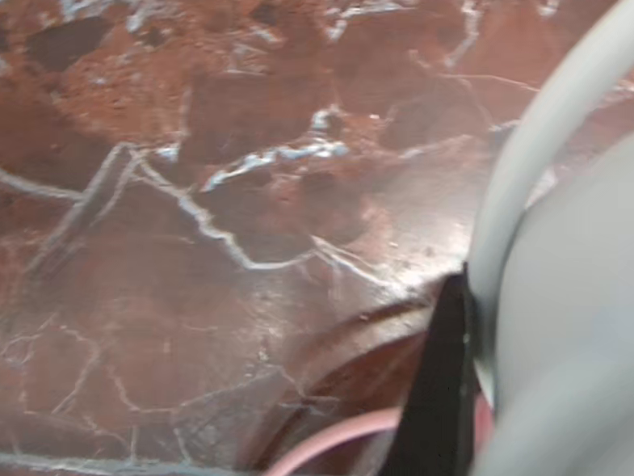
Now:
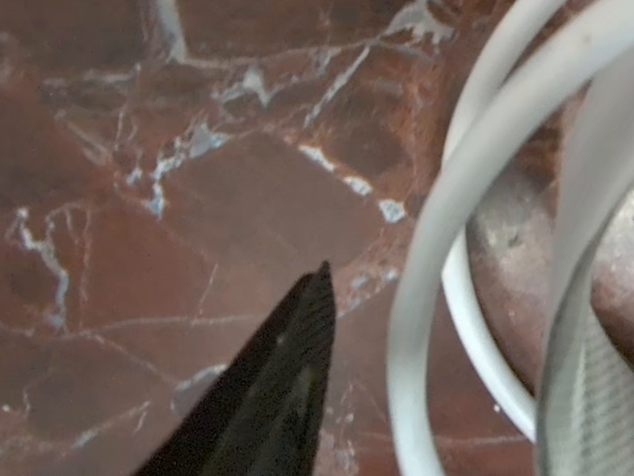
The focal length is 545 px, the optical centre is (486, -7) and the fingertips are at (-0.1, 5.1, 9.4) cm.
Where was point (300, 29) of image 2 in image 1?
out of view
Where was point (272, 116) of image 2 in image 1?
out of view
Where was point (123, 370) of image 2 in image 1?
[466, 108]
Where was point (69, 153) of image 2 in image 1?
out of view
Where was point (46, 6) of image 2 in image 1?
out of view
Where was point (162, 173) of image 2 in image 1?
out of view
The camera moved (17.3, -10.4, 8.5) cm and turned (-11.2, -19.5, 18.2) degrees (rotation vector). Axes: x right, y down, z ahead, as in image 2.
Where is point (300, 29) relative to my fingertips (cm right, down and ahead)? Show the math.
Same point in image 1: out of view, so can't triangulate
Depth ≈ 11.2 cm
Right of the camera = (x - centre x) · depth / focal length = (300 - 486) · 11.2 / 545 = -3.8 cm
Down from the camera = (y - centre y) · depth / focal length = (29 - (-7)) · 11.2 / 545 = 0.7 cm
Offset = (right, down, depth) - fingertips = (-3.8, 0.7, 11.2) - (-0.1, 5.1, 9.4) = (-3.7, -4.4, 1.8) cm
If I closed now, would that point be between the fingertips? no
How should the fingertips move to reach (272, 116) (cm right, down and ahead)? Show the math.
Same point in image 1: out of view, so can't triangulate
Depth ≈ 11.8 cm
Right of the camera ≈ -4.6 cm
Down from the camera ≈ 2.5 cm
Offset = (right, down, depth) - fingertips = (-4.6, 2.5, 11.8) - (-0.1, 5.1, 9.4) = (-4.5, -2.6, 2.4) cm
If I closed now, would that point be between the fingertips? no
